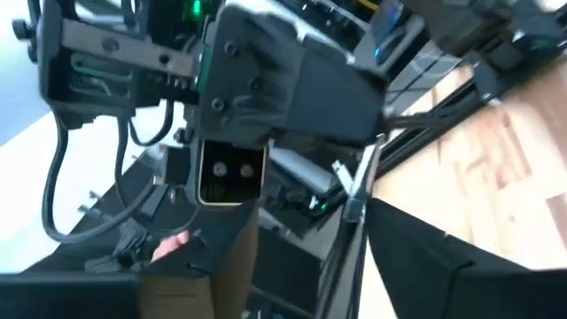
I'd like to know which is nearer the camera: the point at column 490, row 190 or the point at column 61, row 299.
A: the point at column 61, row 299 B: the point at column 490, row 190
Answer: A
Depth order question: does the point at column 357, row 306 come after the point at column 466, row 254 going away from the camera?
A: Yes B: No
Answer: A
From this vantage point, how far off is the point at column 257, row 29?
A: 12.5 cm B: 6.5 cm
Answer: A
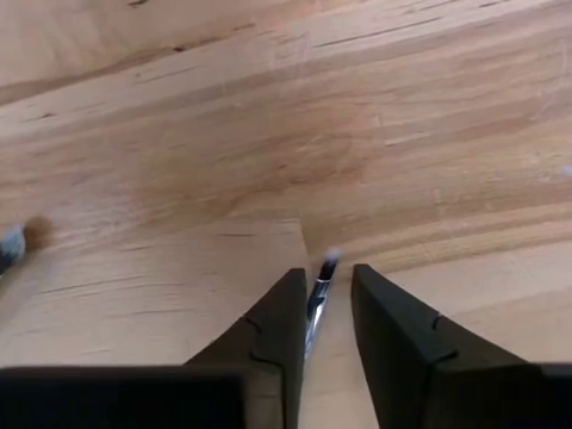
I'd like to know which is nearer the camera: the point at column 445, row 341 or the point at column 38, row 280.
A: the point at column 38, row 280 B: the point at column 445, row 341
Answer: B
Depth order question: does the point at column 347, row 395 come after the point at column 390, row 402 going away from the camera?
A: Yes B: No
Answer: A
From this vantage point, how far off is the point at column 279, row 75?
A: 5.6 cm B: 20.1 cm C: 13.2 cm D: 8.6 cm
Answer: D
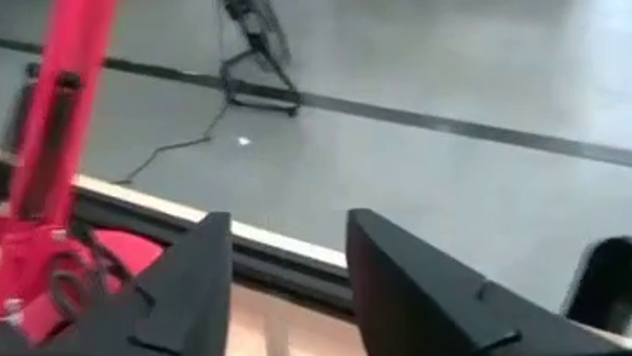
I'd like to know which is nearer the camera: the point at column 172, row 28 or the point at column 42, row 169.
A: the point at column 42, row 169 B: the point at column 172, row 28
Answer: A
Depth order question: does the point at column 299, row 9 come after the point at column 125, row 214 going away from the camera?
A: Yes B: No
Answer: A
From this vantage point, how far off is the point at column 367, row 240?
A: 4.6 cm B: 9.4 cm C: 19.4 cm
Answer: B
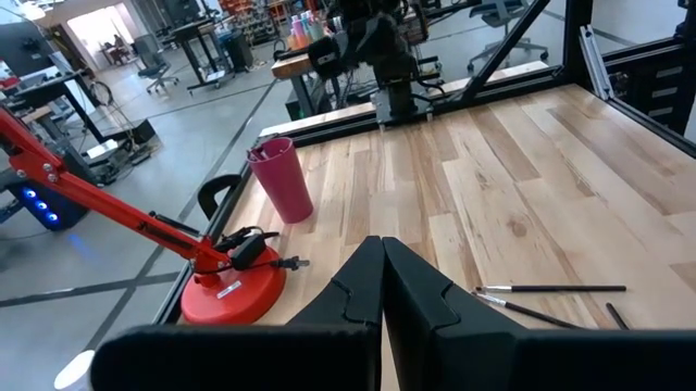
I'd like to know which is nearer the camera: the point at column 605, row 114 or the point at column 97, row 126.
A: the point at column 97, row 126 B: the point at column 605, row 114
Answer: B
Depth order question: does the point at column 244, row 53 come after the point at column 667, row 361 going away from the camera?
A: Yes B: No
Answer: A
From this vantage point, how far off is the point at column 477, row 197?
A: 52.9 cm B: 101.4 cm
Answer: A
